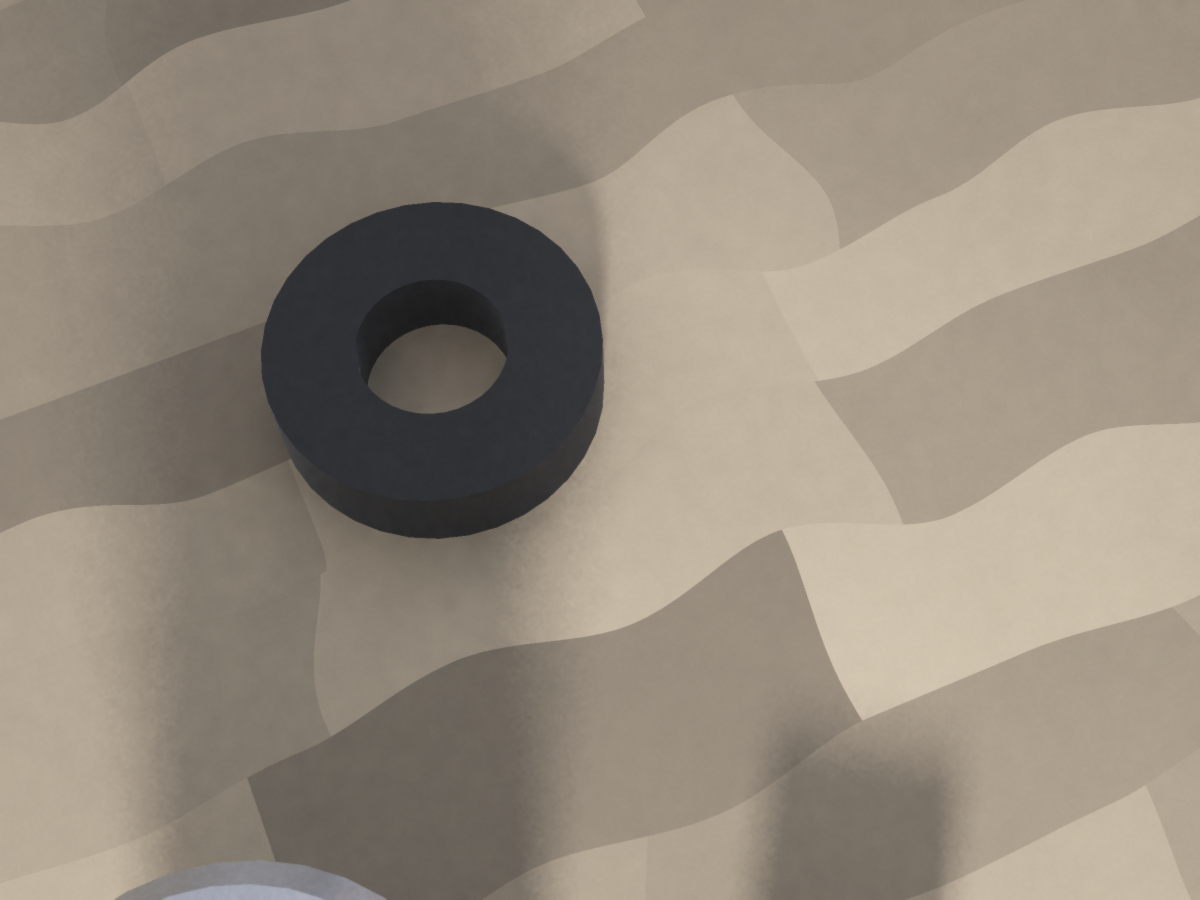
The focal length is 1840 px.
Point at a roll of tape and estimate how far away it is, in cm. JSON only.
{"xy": [404, 294], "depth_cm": 39.2}
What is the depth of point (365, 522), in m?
0.384
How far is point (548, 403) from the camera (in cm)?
37.6
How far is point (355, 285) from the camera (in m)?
0.390
